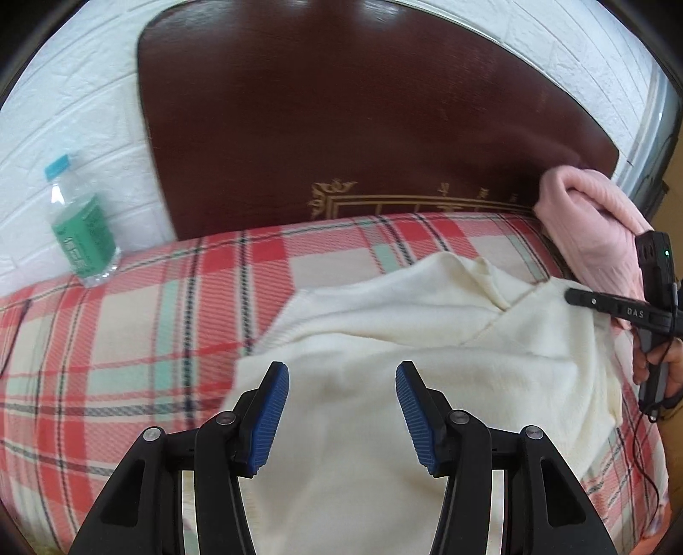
Can you see a cream knitted sweater? Yep
Where in the image do you see the dark wooden headboard, and how far from the camera (in mm)? Write "skip" for anything that's not in the picture. 342,128, 210 millimetres
What's the spatial distance between pixel 492,300 and pixel 245,214? Use a full sentence. A straight line from pixel 492,300 to pixel 245,214 would be 263 millimetres long.
